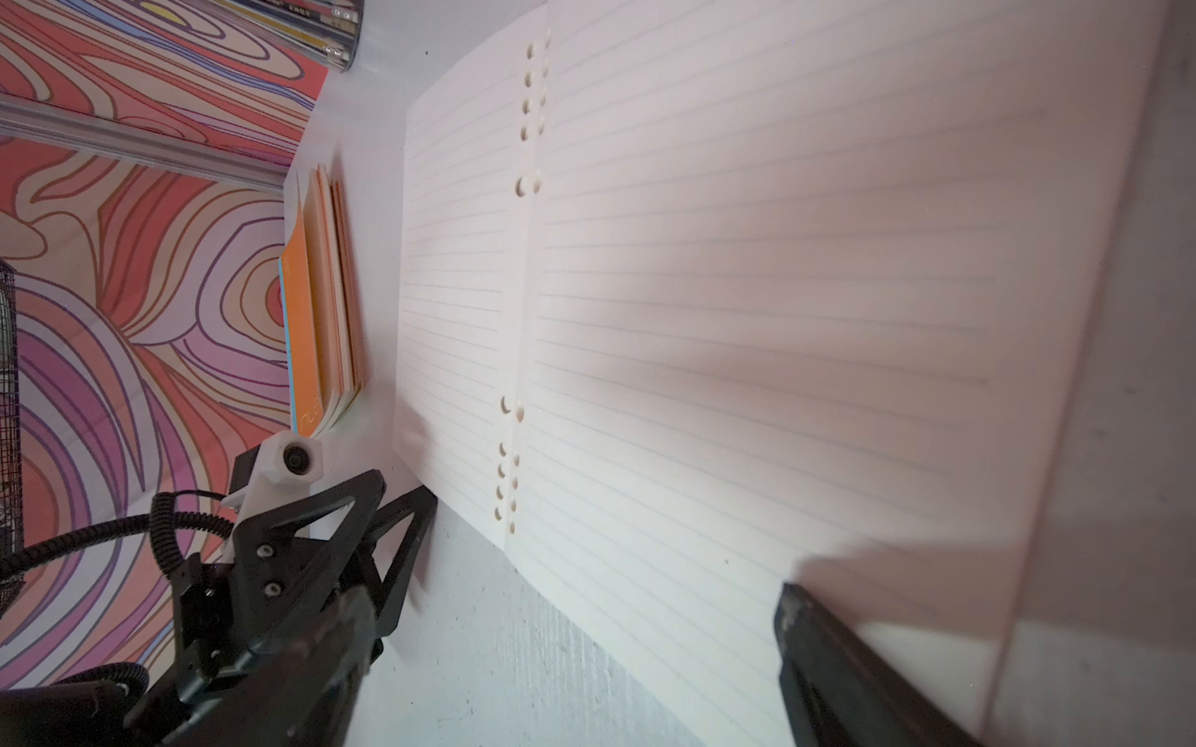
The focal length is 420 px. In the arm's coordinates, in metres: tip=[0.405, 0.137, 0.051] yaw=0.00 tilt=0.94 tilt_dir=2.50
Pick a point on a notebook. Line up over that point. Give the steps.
Notebook: pixel (757, 224)
Going straight down, the gripper lands at: (679, 566)
Error right in the image ≈ 0.027 m
Error up in the image ≈ 0.085 m
Image right, in the arm's axes = (cos(yaw), sin(yaw)) = (cos(0.00), sin(0.00)) = (1.000, 0.000)
Image up, in the arm's axes = (-sin(yaw), cos(yaw)) = (0.000, 1.000)
Move = error right * image right + error up * image up = 0.027 * (1.000, 0.000) + 0.085 * (0.000, 1.000) = (0.027, 0.085) m
Goal = tip + move = (0.405, 0.137) + (0.027, 0.085) = (0.432, 0.222) m
Length of the move = sqrt(0.027^2 + 0.085^2) = 0.089 m
Already lined up (within 0.02 m)? 0.089 >= 0.02, so no
